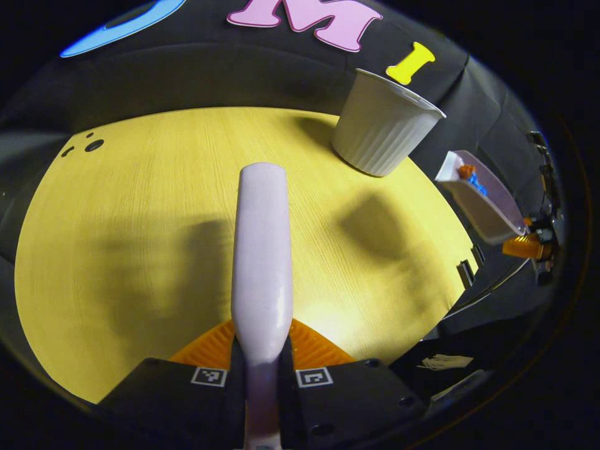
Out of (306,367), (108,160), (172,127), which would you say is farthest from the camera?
(172,127)

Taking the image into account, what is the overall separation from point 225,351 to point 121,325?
0.147 meters

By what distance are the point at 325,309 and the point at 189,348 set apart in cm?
15.3

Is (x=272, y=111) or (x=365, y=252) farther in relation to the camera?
(x=272, y=111)

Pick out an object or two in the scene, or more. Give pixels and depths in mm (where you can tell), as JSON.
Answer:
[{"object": "bin", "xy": [383, 128], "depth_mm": 274}, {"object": "dustpan", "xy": [479, 200]}, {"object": "pale lilac broom", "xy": [262, 249], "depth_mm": 114}, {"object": "yellow table", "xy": [126, 249], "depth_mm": 163}]

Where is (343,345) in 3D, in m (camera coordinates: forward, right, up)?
(0.181, 0.055, -0.148)

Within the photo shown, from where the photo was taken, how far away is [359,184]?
0.337 metres

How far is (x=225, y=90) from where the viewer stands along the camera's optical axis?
0.322 metres

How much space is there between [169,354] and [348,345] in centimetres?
18.9

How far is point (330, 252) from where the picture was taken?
0.242m

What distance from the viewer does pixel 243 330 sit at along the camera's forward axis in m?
0.092

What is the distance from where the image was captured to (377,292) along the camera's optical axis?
0.231 metres

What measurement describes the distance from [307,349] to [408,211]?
0.341 m

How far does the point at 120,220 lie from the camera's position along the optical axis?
6.96 inches

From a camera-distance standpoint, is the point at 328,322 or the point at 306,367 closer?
the point at 306,367

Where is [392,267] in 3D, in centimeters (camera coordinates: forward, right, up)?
(26.0, 13.5, -6.7)

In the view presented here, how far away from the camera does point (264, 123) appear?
368mm

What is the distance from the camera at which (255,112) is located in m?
0.390
